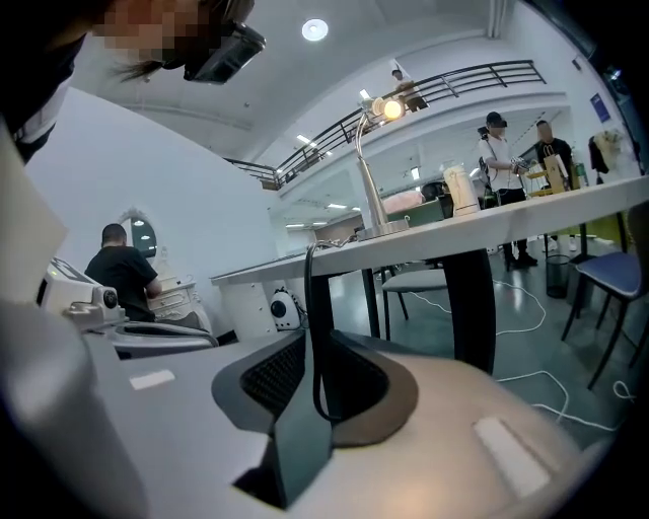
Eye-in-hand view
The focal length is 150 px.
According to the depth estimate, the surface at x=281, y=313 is 145 cm from the camera.
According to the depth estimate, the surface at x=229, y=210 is 177 cm from the camera.
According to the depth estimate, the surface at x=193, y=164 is 139 cm from the camera.
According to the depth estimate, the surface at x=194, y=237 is 138 cm from the camera.
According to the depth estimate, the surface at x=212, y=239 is 155 cm from the camera.
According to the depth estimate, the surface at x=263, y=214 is 219 cm from the camera.
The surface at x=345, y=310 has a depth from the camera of 174 cm.
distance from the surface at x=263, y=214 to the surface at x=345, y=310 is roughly 178 cm
